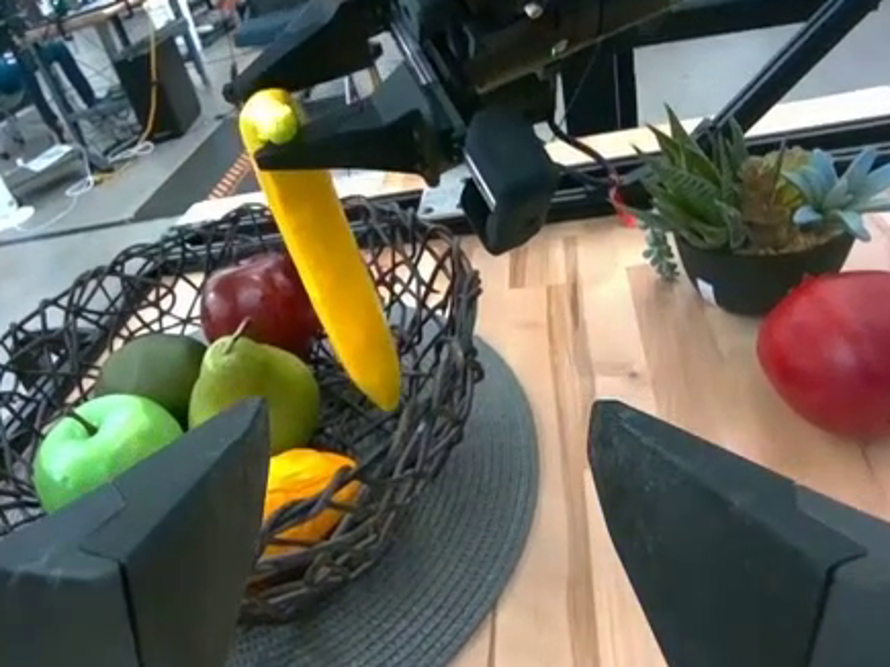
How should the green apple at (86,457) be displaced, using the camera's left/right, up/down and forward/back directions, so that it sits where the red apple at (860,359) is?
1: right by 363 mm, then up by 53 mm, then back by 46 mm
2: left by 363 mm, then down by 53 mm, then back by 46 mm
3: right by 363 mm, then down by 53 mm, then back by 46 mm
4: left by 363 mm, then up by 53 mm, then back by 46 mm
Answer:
1: right by 363 mm, then up by 53 mm, then back by 46 mm
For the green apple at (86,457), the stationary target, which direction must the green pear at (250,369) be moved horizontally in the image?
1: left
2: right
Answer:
1: left
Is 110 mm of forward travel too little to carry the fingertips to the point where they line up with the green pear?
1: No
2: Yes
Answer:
2: Yes
